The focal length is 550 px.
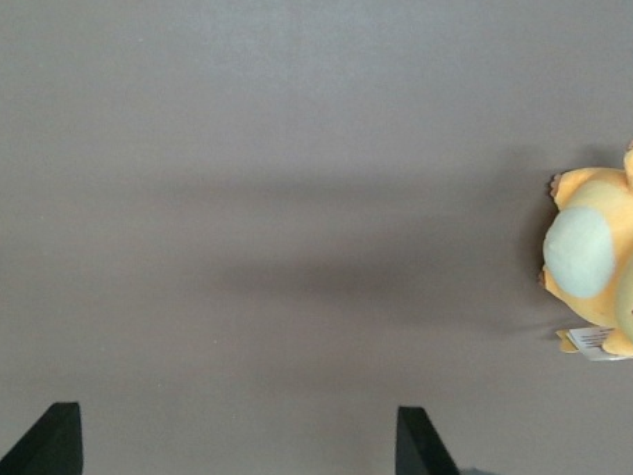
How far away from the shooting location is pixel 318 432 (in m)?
0.653

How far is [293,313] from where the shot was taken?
60.5cm

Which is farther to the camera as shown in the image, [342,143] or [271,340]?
[271,340]

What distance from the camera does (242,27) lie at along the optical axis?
0.511 m

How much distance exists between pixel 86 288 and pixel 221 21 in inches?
12.37

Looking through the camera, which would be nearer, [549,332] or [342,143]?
[342,143]

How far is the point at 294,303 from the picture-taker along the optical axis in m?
0.602

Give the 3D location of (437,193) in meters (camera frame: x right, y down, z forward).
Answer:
(0.123, -0.045, 0.568)

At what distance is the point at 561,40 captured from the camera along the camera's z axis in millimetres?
525

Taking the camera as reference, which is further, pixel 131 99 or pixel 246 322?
pixel 246 322

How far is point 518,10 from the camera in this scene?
516mm

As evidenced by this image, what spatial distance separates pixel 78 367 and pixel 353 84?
43.3cm

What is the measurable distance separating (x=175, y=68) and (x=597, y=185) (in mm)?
400

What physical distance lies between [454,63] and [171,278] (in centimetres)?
36.1

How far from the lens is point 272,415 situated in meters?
0.643

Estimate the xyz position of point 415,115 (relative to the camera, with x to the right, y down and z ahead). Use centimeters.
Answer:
(9.7, -11.9, 54.1)

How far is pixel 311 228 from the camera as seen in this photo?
576 mm

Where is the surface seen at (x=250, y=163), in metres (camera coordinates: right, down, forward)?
(-0.066, -0.075, 0.551)

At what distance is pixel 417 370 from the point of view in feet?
2.073

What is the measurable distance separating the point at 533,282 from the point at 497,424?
17.1 cm

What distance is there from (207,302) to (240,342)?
0.197 feet
